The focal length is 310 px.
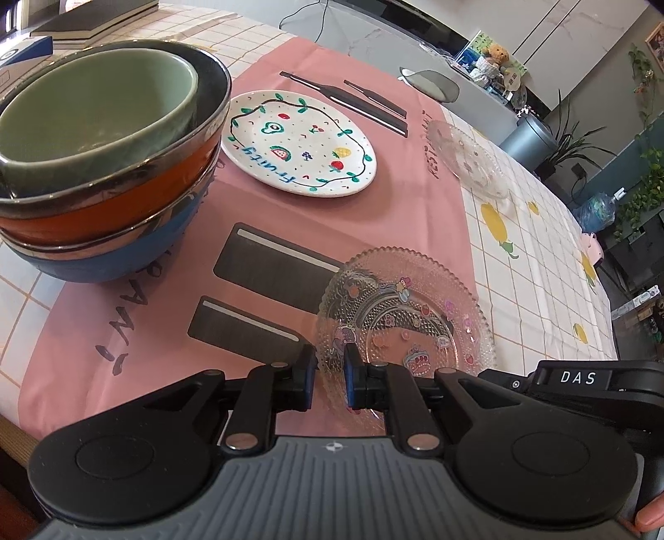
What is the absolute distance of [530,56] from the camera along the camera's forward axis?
3.895 ft

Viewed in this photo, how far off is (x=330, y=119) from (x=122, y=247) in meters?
0.248

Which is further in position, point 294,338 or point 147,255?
point 294,338

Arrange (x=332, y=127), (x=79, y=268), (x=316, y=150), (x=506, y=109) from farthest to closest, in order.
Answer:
(x=506, y=109)
(x=332, y=127)
(x=316, y=150)
(x=79, y=268)

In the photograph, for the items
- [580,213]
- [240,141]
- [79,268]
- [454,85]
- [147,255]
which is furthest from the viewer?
[580,213]

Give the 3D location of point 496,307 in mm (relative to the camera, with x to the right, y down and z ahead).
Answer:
(154, 29, 263)

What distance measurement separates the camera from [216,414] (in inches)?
3.05

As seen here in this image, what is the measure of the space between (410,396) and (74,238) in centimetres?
11.7

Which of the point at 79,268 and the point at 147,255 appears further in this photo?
the point at 147,255

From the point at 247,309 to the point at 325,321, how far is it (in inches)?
1.82

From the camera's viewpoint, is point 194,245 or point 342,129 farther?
point 342,129

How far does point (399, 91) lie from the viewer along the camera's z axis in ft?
1.392

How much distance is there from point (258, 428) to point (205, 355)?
9.5cm

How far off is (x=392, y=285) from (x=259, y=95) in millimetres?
212

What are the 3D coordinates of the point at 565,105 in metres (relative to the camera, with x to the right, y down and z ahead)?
(1.505, -1.114, 1.342)

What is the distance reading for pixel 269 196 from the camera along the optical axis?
0.210m

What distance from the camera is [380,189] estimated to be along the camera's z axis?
267 mm

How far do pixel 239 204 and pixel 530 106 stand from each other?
2091mm

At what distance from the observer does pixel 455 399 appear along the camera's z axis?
0.249 feet

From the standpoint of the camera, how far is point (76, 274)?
9.3 cm

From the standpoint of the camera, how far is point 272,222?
20.2 cm

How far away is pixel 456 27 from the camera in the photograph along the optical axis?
1.201 meters

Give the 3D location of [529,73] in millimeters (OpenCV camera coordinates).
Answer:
(1190, -1232, 1283)
